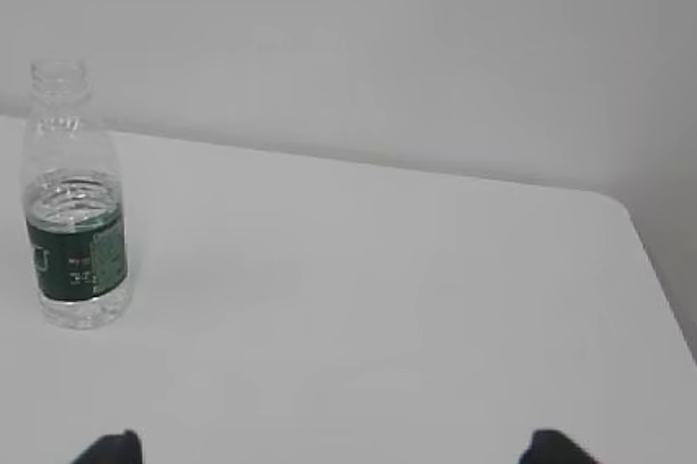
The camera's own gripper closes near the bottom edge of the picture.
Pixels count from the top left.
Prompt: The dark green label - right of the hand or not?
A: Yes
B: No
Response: B

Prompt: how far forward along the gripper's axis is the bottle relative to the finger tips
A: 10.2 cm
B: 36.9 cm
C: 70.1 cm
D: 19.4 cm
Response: B

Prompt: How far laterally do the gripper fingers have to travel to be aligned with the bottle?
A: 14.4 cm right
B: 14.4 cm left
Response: B

